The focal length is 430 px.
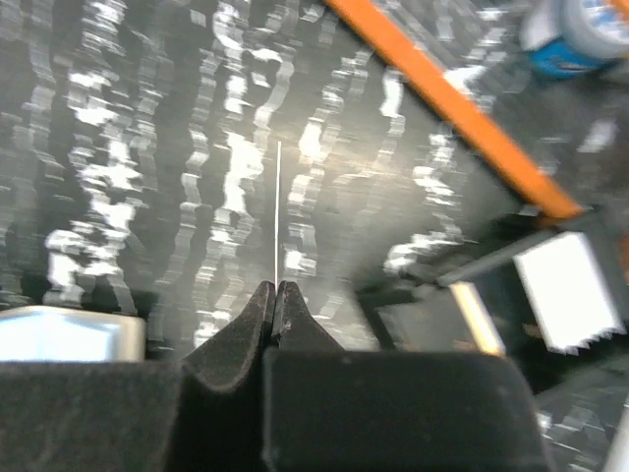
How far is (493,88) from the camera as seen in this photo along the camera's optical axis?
0.355m

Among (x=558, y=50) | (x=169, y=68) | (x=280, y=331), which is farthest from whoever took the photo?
(x=169, y=68)

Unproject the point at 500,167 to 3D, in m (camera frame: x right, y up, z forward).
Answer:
(0.151, 0.055, 0.350)

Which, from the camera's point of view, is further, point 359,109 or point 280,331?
point 359,109

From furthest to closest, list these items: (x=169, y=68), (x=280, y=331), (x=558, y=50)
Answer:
(x=169, y=68) → (x=558, y=50) → (x=280, y=331)

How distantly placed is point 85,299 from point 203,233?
119 mm

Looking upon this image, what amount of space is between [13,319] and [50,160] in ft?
0.432

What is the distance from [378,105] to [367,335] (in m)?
0.196

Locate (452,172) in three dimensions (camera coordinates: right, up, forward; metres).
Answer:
(0.116, 0.053, 0.363)

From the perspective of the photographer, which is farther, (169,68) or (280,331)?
(169,68)

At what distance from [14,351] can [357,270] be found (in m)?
0.271

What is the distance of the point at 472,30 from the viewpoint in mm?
348

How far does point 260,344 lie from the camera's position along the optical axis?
8.8 cm

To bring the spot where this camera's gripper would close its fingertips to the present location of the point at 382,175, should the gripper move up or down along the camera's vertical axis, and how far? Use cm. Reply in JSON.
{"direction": "up", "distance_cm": 7.0}

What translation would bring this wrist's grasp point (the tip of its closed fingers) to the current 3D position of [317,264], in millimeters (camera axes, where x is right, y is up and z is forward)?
(16, -5, 218)

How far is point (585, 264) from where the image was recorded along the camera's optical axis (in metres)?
0.316

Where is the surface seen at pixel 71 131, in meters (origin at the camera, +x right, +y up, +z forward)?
(-0.202, 0.087, 0.346)

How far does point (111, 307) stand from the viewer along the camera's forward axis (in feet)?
1.192

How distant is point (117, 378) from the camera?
0.032 metres

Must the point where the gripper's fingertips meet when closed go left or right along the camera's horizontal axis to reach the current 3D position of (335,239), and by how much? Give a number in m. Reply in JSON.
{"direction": "right", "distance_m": 0.031}

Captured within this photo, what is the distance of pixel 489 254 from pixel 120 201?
0.300 metres

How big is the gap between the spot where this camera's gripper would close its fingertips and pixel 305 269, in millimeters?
218

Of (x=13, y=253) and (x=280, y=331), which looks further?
(x=13, y=253)

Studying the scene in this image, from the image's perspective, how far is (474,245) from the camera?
367 millimetres

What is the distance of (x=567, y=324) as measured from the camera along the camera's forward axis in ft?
1.058

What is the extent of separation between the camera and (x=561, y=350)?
329 millimetres

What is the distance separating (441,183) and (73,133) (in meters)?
0.311
